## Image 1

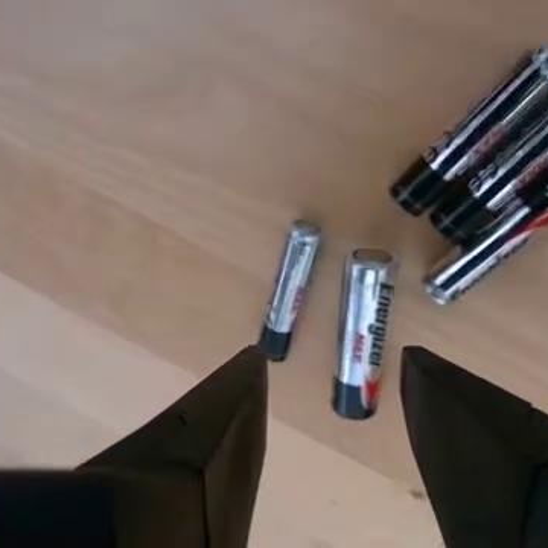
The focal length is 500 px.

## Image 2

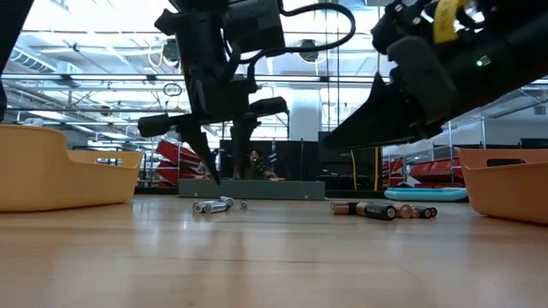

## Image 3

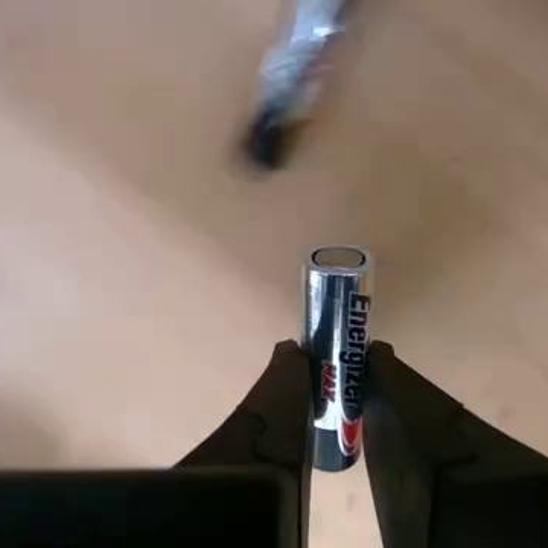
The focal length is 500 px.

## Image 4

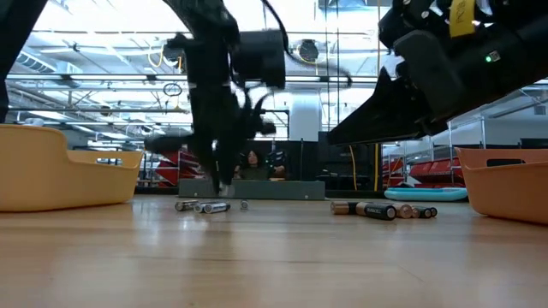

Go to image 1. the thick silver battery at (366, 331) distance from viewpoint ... 12.8cm
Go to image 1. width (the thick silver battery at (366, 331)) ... 1.2cm
